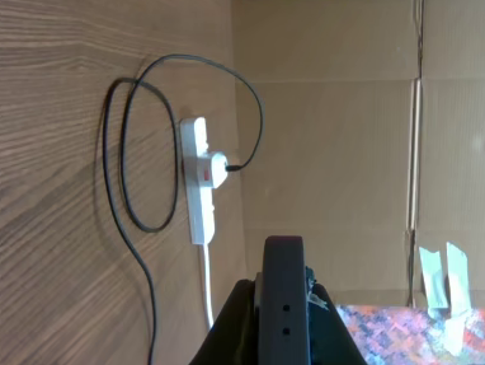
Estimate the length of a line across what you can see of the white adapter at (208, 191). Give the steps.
True span ≈ 19.9 cm
Endpoints: (200, 117), (213, 235)
Span in the image = √((213 − 200)² + (235 − 117)²) = 119 px
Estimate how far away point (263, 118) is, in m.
1.006
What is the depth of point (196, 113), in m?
0.694
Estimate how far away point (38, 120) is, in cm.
31.5
